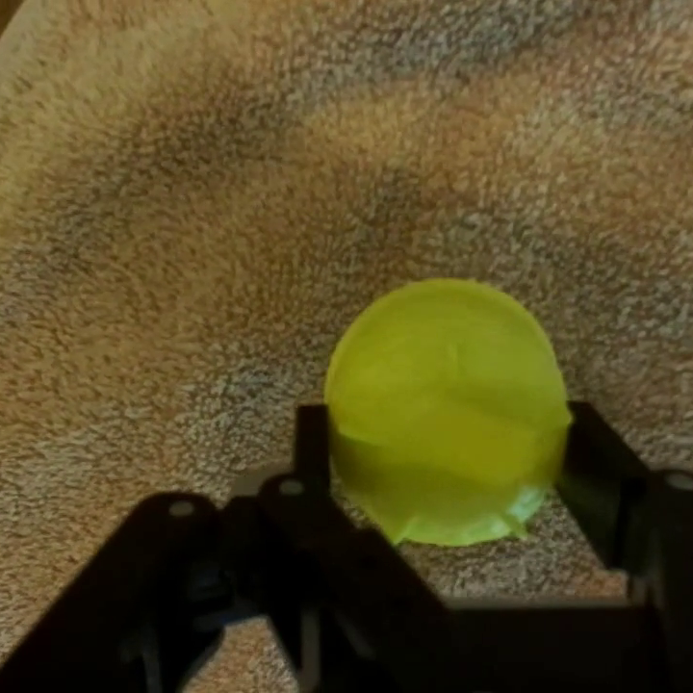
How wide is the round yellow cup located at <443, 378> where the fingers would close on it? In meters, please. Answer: about 0.049 meters
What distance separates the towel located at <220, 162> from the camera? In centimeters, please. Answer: about 17.4 centimeters
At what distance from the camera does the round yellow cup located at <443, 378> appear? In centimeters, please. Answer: about 14.3 centimeters
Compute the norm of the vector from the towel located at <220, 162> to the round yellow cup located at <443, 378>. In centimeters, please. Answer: about 7.8 centimeters
